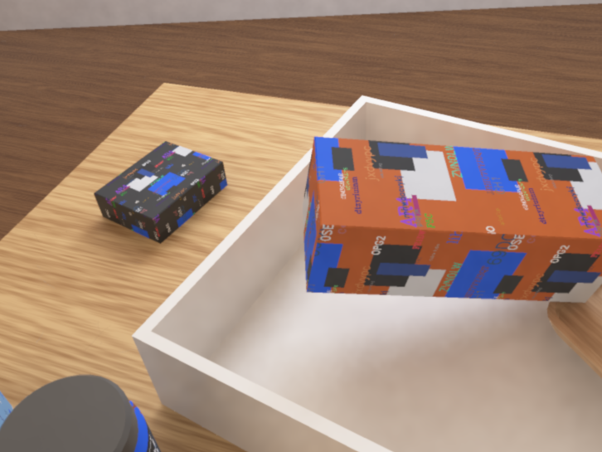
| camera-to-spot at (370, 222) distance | 32.1 centimetres |
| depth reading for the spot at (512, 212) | 33.9 centimetres |
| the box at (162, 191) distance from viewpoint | 50.8 centimetres |
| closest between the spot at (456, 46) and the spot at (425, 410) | The spot at (425, 410) |
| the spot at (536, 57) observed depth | 230.4 centimetres |
